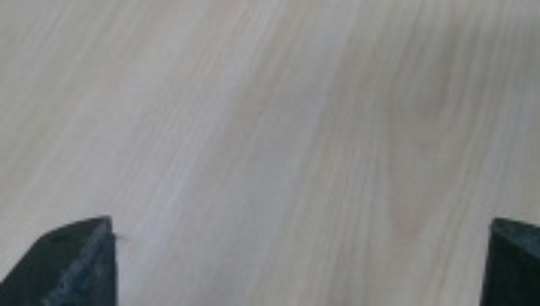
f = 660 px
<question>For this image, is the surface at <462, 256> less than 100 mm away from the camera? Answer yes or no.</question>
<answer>no</answer>
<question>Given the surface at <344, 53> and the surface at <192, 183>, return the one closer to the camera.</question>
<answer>the surface at <192, 183></answer>
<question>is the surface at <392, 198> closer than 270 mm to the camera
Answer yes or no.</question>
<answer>yes</answer>
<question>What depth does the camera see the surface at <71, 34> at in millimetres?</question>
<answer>260 mm</answer>
